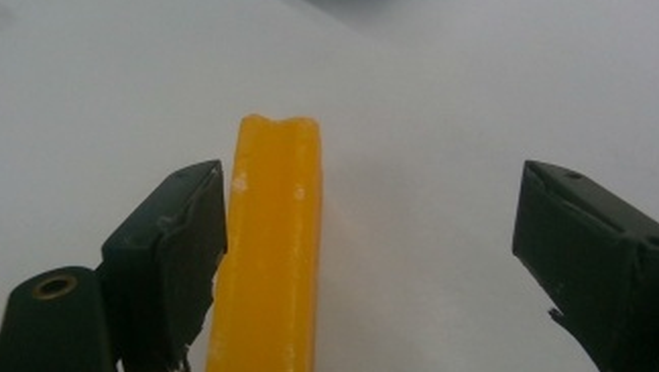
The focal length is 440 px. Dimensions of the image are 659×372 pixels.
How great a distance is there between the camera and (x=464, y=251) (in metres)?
0.205

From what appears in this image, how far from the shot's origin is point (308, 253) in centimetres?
14.1

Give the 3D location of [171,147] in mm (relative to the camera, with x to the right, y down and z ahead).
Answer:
(-82, -20, 231)

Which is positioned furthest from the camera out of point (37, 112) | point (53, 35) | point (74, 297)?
point (53, 35)

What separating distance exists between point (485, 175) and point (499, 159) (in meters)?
0.012

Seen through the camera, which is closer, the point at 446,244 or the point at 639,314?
the point at 639,314

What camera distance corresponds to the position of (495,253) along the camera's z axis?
0.204 meters

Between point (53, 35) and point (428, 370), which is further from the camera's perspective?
point (53, 35)

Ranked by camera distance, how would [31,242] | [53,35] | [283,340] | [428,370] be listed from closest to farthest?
1. [283,340]
2. [428,370]
3. [31,242]
4. [53,35]

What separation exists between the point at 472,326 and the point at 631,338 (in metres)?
0.129

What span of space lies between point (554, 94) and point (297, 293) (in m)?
0.185

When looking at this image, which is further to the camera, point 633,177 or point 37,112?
point 37,112

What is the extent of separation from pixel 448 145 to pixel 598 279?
158 mm

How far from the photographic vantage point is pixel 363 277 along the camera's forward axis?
202 mm

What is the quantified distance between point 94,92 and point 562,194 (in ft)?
0.807

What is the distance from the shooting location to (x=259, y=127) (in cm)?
15.6

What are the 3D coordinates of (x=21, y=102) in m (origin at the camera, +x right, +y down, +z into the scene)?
(-0.172, -0.047, 0.245)

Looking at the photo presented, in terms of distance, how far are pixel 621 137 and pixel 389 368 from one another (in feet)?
0.542

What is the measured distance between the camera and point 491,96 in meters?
0.236

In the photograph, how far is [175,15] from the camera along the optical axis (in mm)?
266

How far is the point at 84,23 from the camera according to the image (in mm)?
266

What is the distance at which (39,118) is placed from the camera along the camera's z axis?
241 millimetres

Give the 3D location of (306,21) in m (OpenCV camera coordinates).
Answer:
(-0.014, -0.099, 0.260)
